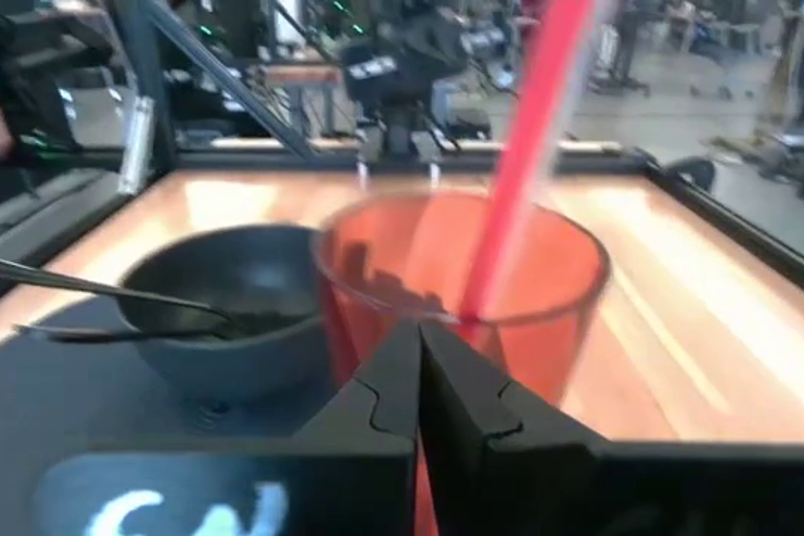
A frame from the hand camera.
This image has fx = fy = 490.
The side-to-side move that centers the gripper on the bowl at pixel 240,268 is 10.7 centimetres to the left.
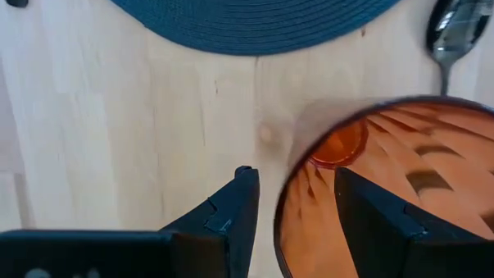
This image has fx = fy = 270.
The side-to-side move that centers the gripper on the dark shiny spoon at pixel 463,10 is 14.8 centimetres to the right.
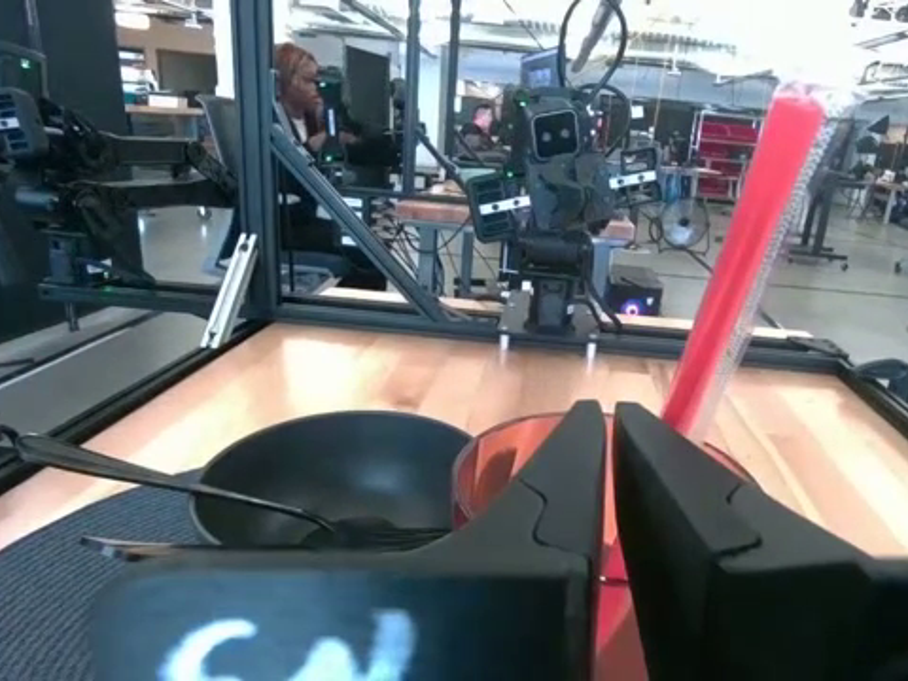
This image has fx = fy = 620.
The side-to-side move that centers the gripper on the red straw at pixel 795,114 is 1.9 centimetres to the right.
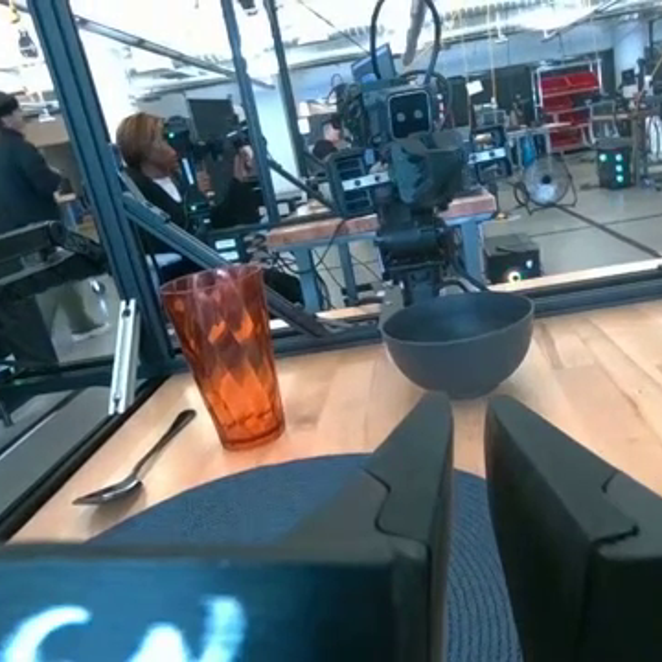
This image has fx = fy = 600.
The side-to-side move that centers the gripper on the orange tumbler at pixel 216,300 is 18.2 centimetres to the left.
